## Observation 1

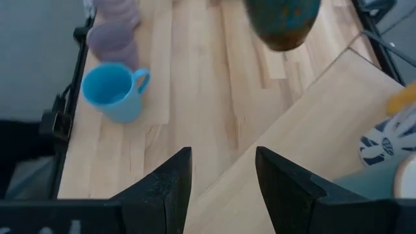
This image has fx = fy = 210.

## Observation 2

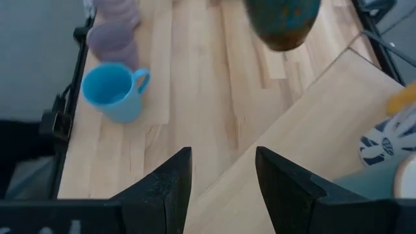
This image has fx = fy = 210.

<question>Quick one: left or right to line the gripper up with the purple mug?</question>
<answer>left</answer>
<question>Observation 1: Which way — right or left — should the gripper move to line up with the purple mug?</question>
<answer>left</answer>
